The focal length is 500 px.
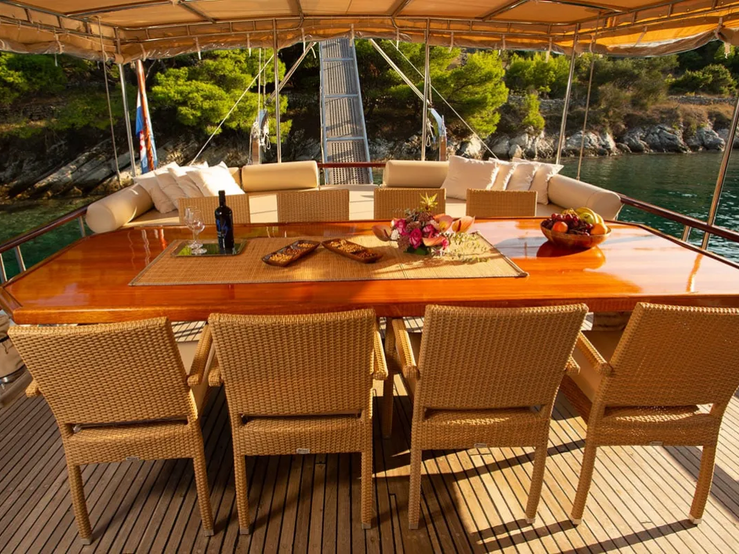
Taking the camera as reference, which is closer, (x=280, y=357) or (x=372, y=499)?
(x=280, y=357)

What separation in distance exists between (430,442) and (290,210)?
1854 millimetres

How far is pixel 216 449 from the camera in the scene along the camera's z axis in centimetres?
199

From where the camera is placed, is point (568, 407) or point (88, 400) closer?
point (88, 400)

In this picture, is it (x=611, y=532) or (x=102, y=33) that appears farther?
(x=102, y=33)

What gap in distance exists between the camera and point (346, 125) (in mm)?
12536

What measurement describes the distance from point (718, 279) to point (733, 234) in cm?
100

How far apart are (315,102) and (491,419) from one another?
19.3 m

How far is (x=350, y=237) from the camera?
240 centimetres

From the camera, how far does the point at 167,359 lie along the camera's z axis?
136 cm

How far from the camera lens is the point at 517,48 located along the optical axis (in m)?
5.64

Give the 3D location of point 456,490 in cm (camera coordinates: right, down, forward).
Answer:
(30, 77, 182)

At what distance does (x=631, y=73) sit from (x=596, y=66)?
1883 millimetres

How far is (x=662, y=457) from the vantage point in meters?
2.05

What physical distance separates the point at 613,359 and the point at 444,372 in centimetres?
51

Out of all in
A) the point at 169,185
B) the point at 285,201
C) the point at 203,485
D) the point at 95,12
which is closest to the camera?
the point at 203,485

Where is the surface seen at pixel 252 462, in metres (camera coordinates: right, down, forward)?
(-0.46, 0.73, 1.93)

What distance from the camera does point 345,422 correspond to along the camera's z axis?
1.54 metres

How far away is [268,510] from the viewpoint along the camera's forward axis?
1.70 meters

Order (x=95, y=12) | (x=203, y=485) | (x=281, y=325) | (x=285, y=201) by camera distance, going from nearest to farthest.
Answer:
(x=281, y=325) → (x=203, y=485) → (x=285, y=201) → (x=95, y=12)

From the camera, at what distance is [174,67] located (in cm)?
1595

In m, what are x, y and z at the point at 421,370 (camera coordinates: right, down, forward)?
(0.15, 0.27, 1.47)

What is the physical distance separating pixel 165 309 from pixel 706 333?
1586 mm
